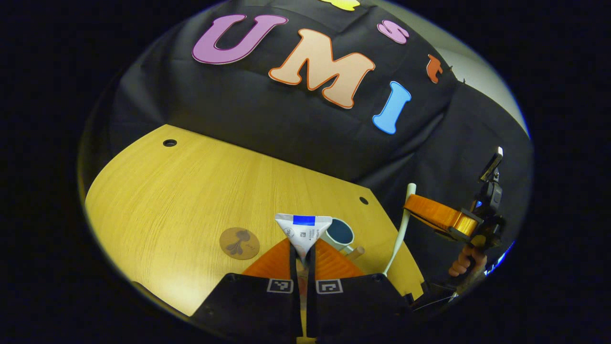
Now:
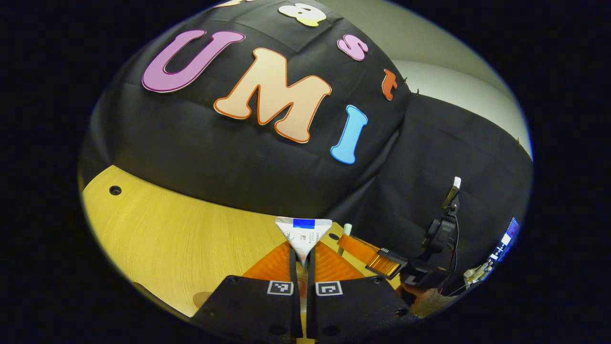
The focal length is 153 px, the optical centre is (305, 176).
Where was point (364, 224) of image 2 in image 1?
[395, 197]
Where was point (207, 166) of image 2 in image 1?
[260, 123]
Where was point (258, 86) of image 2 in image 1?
[306, 59]
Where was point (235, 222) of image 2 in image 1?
[279, 171]
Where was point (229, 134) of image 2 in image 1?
[282, 97]
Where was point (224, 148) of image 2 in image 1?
[276, 108]
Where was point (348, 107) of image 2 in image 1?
[392, 82]
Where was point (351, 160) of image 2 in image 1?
[392, 131]
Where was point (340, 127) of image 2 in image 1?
[383, 99]
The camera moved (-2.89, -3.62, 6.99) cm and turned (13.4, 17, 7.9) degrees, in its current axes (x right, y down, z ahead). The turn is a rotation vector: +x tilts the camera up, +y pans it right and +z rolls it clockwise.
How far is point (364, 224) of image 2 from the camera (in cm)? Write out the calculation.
Same point in image 1: (395, 197)
Lens distortion: too large to triangulate
Depth ≈ 81.6 cm
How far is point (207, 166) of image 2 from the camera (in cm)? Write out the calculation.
Same point in image 1: (260, 123)
Lens distortion: too large to triangulate
Depth ≈ 39.6 cm
